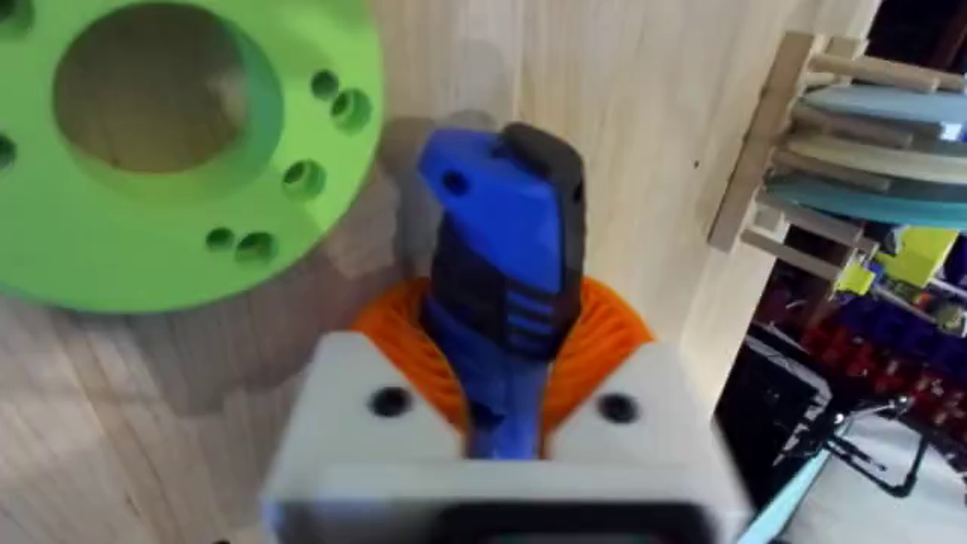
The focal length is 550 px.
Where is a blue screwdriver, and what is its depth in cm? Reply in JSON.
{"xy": [499, 257], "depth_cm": 16.5}
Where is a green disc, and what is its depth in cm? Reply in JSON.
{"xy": [168, 138], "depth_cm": 11.5}
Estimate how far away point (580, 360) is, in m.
0.157
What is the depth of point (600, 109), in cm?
21.4
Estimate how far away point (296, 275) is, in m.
0.157
